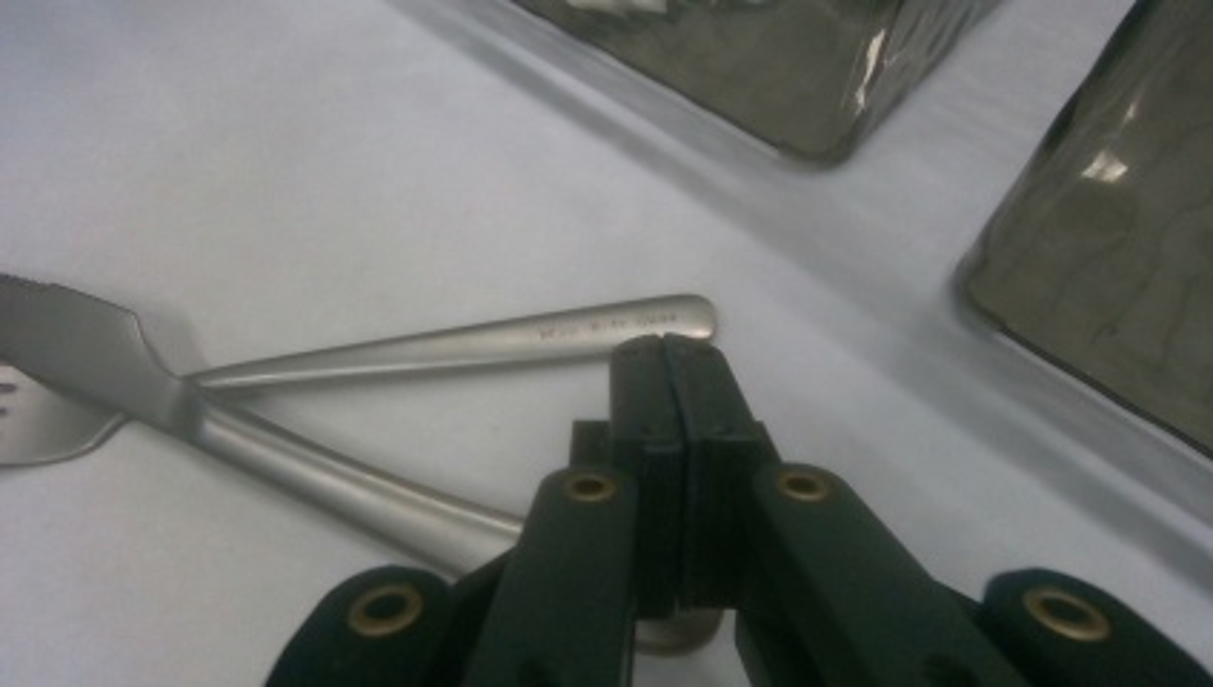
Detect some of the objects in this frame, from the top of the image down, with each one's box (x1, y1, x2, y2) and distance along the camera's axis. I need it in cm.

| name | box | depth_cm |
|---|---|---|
| clear glass container | [964, 0, 1213, 452] | 10.2 |
| clear glass container | [515, 0, 996, 160] | 13.5 |

